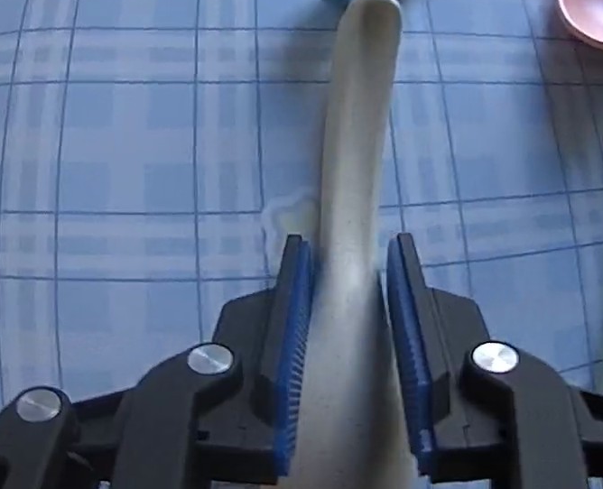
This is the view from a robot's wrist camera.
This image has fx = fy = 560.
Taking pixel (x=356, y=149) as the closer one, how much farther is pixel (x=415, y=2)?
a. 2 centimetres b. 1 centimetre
a
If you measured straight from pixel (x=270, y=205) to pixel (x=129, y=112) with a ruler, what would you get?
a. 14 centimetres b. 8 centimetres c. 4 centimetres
c
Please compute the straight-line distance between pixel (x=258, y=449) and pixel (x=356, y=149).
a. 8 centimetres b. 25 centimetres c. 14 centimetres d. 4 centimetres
a
